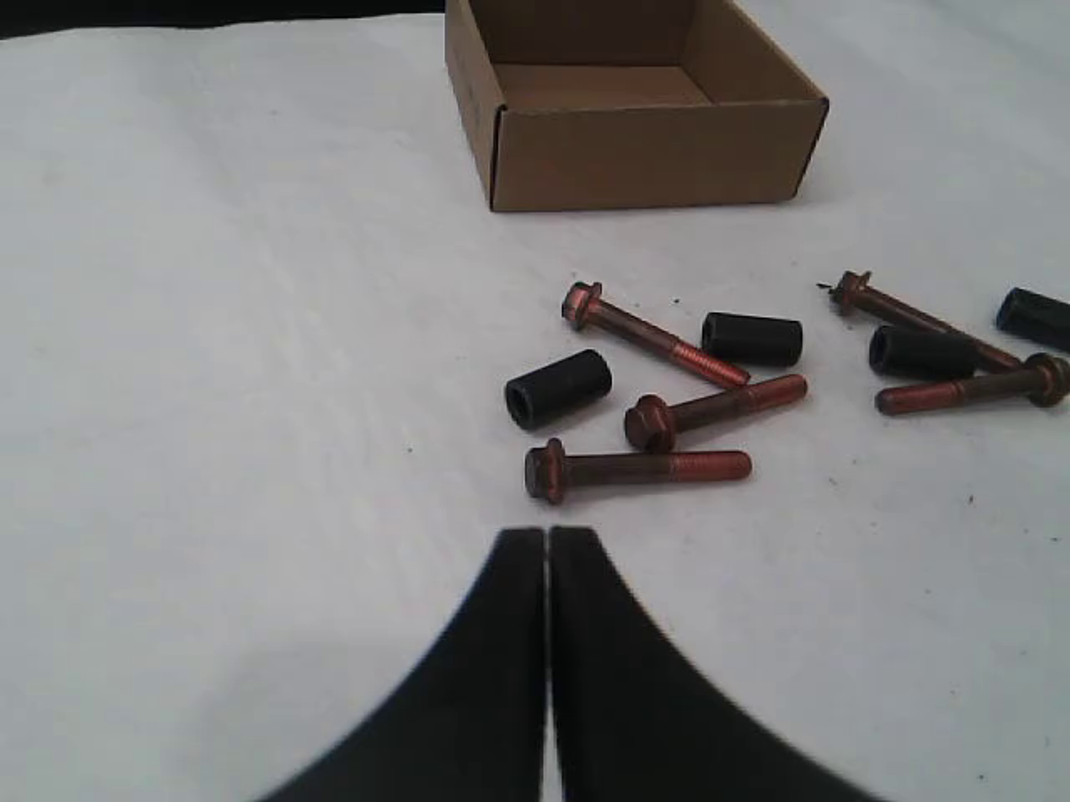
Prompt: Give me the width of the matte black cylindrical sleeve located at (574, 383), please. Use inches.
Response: A gripper closing on the matte black cylindrical sleeve located at (574, 383) needs an opening of about 0.7in.

